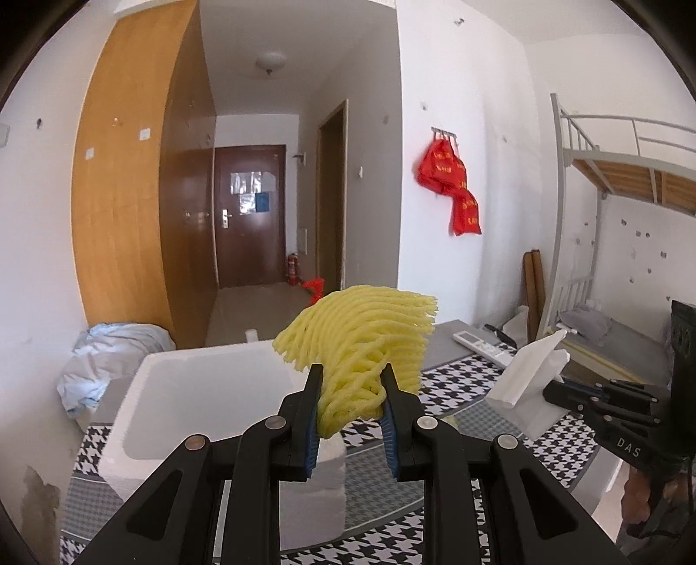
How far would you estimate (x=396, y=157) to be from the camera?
136.3 centimetres

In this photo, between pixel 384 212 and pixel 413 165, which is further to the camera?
pixel 384 212

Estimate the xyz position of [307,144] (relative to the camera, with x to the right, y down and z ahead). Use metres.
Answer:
(-0.532, -1.987, 2.919)

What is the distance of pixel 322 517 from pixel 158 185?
1.441m

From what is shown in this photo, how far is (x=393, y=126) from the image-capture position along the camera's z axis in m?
1.322

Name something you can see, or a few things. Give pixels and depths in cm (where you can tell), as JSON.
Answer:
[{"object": "yellow foam net", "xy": [365, 343]}, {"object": "foam box", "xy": [186, 396], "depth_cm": 25.0}]

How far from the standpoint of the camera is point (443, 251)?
1605 mm

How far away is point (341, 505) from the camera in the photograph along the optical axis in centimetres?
17.1

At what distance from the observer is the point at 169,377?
0.775 ft

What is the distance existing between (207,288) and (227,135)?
7.416 feet

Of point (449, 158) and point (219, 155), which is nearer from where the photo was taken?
point (449, 158)

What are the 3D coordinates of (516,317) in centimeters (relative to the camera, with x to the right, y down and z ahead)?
(138.3, 12.0, 191.4)

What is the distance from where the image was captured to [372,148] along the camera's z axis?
5.211 feet

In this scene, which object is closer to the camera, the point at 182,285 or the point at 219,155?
the point at 182,285

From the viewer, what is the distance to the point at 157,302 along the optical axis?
1.138 metres

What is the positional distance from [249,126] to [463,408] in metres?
4.098

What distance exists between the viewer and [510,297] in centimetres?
207.9

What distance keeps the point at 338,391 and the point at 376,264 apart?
170.6 cm
